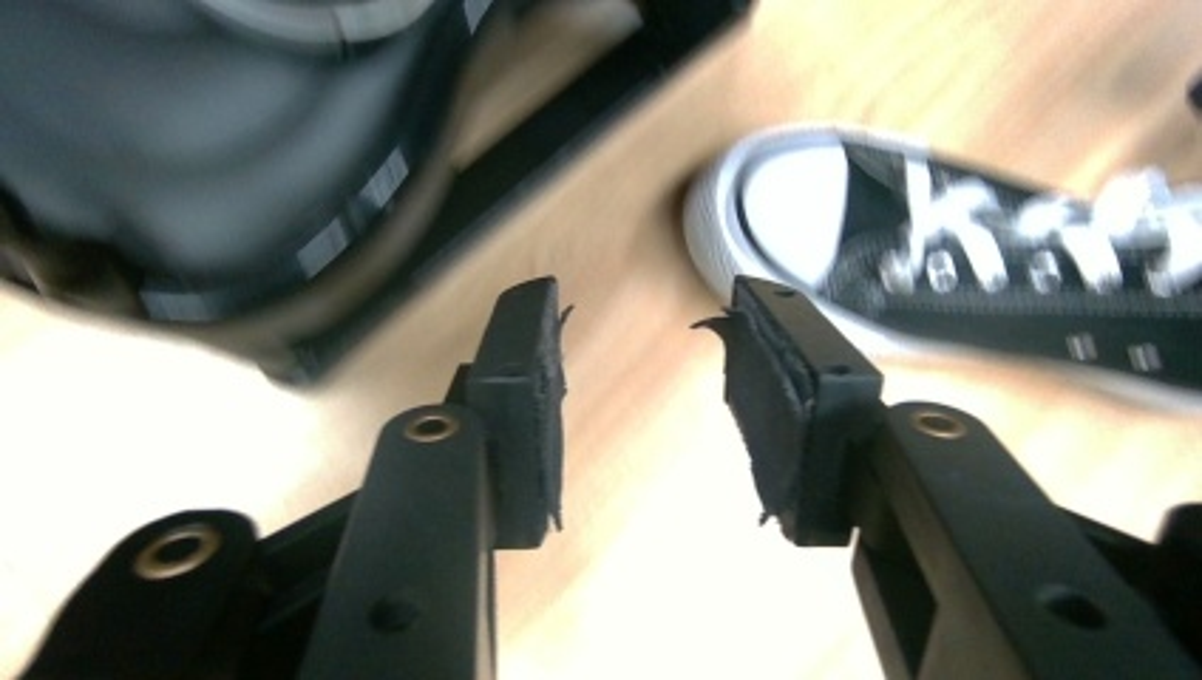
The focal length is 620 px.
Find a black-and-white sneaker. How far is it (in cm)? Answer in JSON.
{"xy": [979, 262], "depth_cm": 21.5}
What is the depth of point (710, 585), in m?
0.243
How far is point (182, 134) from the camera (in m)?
0.146
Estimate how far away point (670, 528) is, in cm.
24.5
